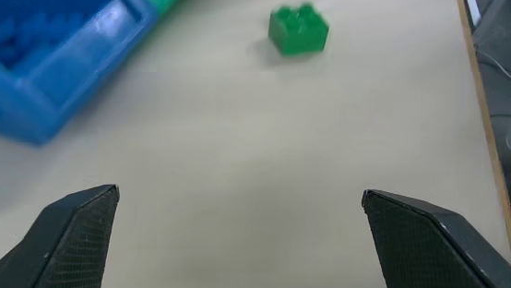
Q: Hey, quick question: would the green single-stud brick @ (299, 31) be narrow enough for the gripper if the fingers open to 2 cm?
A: no
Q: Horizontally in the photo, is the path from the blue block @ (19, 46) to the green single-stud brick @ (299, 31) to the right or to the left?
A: right
